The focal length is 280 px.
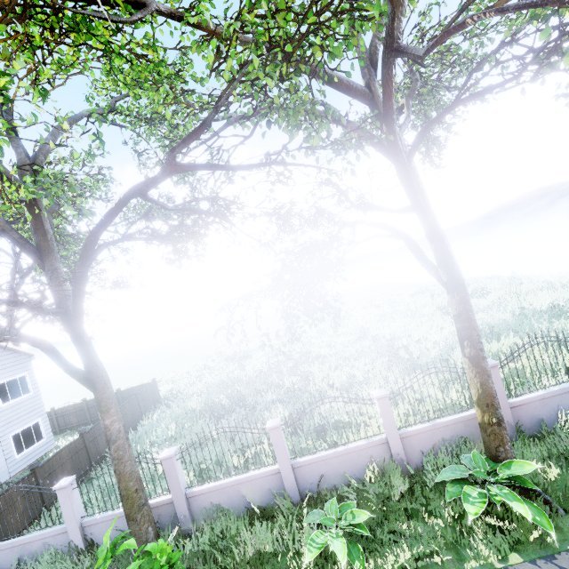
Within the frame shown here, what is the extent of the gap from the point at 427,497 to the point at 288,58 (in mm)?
10228

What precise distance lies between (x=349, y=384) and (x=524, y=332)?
9979mm

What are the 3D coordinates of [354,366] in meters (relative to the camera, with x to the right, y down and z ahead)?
(4.29, 5.05, 17.47)

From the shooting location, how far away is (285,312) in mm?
7699

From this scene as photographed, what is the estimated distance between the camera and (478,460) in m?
7.12

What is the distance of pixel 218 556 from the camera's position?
7.18 m

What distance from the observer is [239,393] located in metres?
18.3

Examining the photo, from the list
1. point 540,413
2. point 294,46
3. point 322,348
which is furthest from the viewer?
point 322,348

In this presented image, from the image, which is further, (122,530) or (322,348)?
(322,348)

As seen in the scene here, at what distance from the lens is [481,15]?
8.27ft

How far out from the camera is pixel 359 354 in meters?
19.7

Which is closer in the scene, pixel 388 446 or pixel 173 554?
pixel 173 554

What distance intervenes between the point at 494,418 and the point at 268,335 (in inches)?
235

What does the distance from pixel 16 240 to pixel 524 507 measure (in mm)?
13143

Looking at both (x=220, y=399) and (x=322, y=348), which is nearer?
(x=220, y=399)

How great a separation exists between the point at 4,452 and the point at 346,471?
738 inches

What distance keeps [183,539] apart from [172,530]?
0.43m

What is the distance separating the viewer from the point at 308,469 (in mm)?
8492

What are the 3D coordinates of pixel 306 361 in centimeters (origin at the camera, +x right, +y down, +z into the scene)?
(168, 592, 2191)

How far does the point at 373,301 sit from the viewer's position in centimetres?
4069

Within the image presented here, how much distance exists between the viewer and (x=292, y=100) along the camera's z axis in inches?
187

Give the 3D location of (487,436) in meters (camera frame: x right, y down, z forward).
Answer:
(5.12, 3.84, 7.16)

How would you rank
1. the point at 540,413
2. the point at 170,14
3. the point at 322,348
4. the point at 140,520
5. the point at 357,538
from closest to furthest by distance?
the point at 170,14 < the point at 357,538 < the point at 140,520 < the point at 540,413 < the point at 322,348
